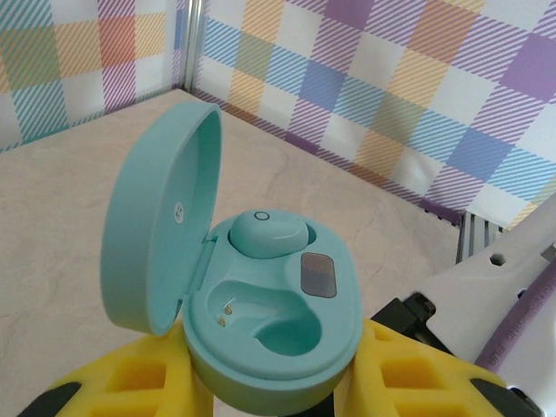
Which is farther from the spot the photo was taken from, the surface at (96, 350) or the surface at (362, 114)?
The surface at (362, 114).
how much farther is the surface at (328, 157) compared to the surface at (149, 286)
Approximately 80.2 cm.
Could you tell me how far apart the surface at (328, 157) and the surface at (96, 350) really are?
Approximately 64.7 cm.
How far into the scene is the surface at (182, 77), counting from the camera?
Approximately 90.5 cm.
